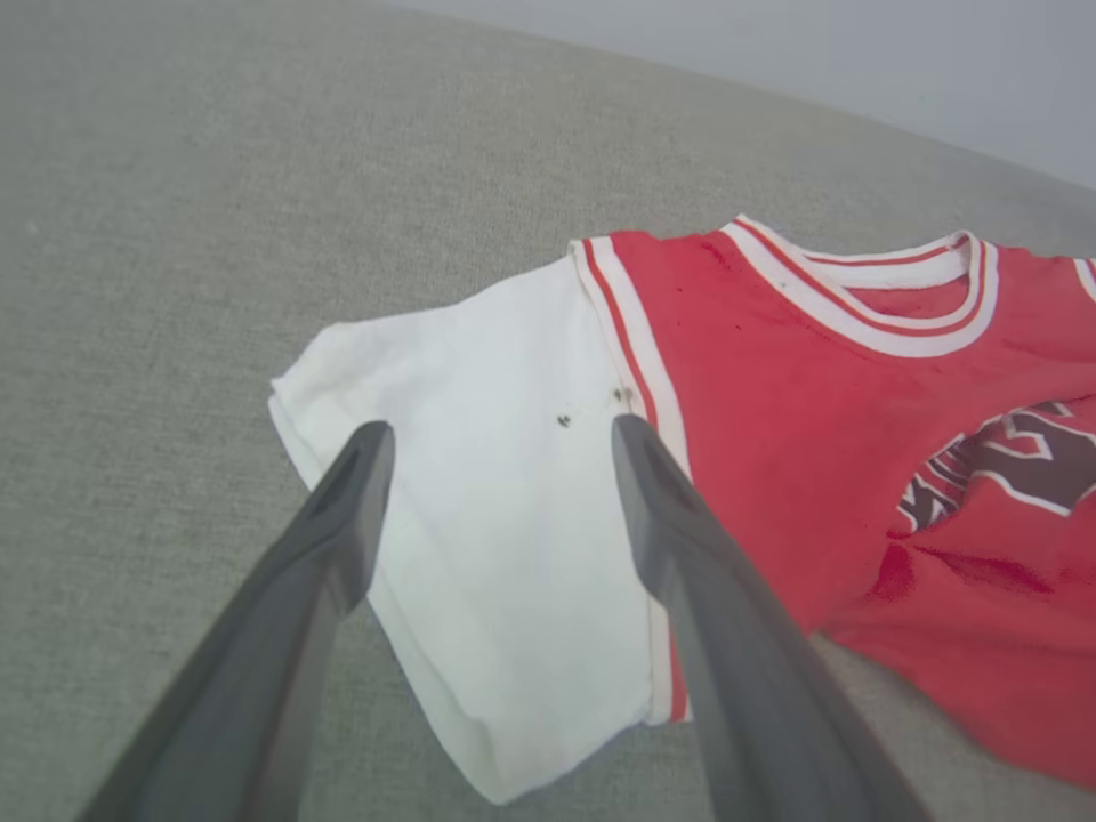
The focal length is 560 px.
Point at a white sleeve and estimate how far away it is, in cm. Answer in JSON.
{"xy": [512, 606], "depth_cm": 15.9}
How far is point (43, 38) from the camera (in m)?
0.26
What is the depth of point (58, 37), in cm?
26.1
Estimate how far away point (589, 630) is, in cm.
16.1
